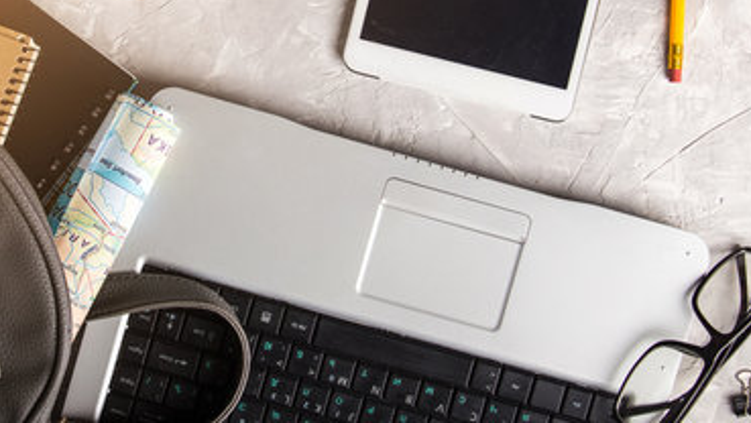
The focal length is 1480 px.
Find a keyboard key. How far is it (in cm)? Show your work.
Location: (393, 350)
Opposite edges: (316, 330), (469, 373)
Apparent size = √((469 - 316)² + (373 - 330)²) = 159 px
Actual size ≈ 8.9 cm
Depth = focal length · actual size / apparent size = 1480 · 8.9 / 159 = 82.8 cm
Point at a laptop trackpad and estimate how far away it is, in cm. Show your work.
Location: (442, 255)
Opposite edges: (371, 234), (515, 271)
Apparent size = √((515 - 371)² + (271 - 234)²) = 149 px
Actual size ≈ 8.5 cm
Depth = focal length · actual size / apparent size = 1480 · 8.5 / 149 = 84.4 cm
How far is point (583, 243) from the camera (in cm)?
84.1
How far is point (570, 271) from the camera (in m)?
0.840
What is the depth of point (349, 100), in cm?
86.3
